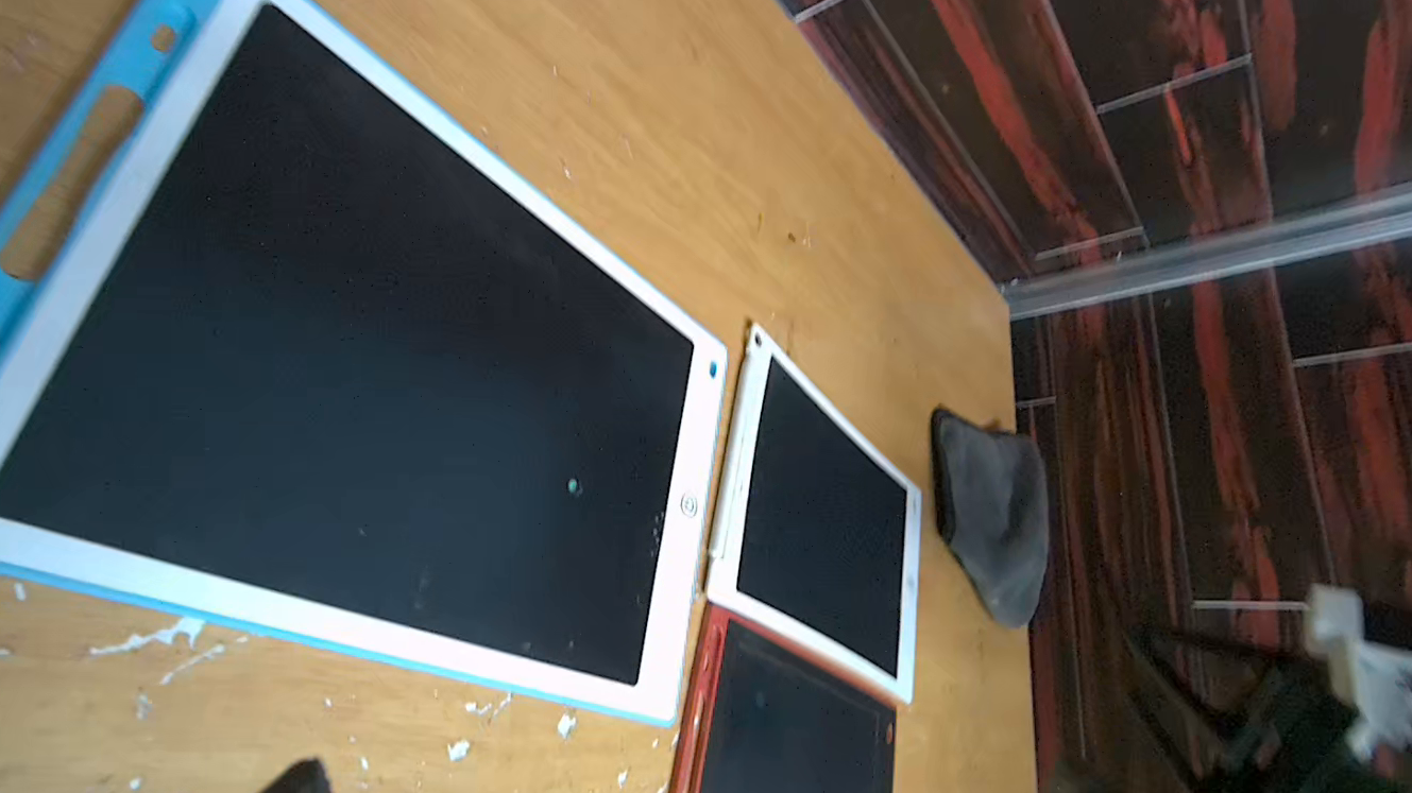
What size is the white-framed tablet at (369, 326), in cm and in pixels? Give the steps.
Physical size ≈ 28.2 cm
Opposite edges: (66, 246), (718, 419)
Size in pixels = √((718 - 66)² + (419 - 246)²) = 675 px
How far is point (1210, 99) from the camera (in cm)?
63.8
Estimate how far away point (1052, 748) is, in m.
0.74
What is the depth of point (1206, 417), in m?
0.77
